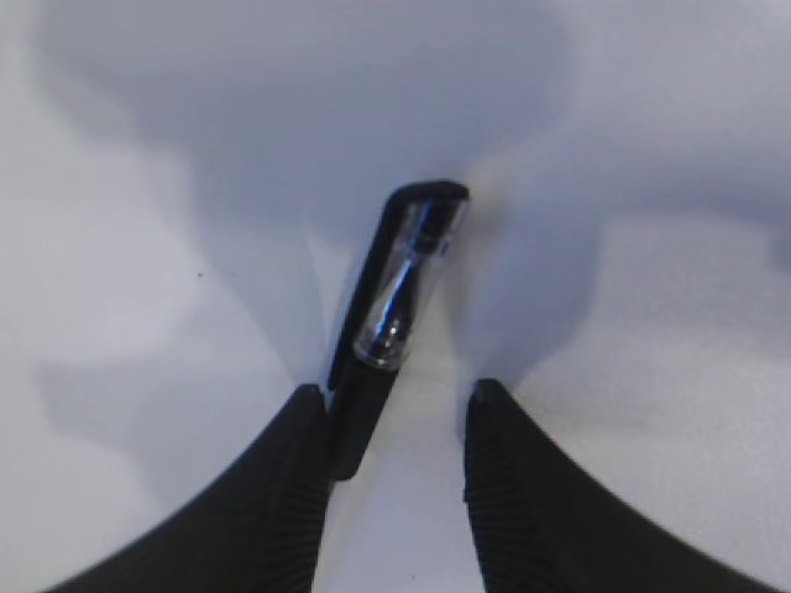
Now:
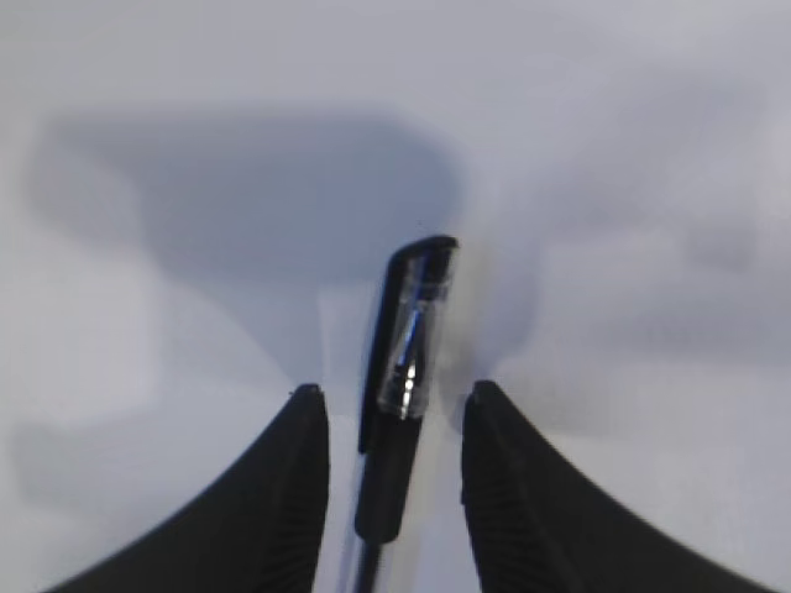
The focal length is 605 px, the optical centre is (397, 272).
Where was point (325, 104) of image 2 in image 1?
out of view
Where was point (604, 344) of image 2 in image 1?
[535, 238]
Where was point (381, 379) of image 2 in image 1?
moved
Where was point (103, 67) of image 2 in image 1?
out of view
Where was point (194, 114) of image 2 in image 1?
out of view
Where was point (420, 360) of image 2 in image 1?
moved
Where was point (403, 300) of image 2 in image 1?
moved
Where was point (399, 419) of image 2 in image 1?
moved
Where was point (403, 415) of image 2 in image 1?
moved
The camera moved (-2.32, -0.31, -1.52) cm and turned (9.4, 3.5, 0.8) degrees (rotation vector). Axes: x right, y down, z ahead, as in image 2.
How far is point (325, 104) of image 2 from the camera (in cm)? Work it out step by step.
In image 1: out of view, so can't triangulate
Depth by eye ≈ 11.7 cm
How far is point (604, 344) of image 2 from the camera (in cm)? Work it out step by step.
In image 1: (535, 238)
Lens distortion: small
Corrected for the turn = (535, 238) rotated by (-9.4, -3.5, -0.8) degrees = (497, 336)
Disparity in x = 497 - 604 = -107 px
Pixels from centre = 497 - 397 = 100 px
Depth = (focal length × move right - pixels from centre × move ahead) / disparity = (605 × (-2.32) - 100 × (-1.52)) / (-107) = (-1403.6 - (-152)) / (-107) = -1251.6 / (-107) = 11.7 cm
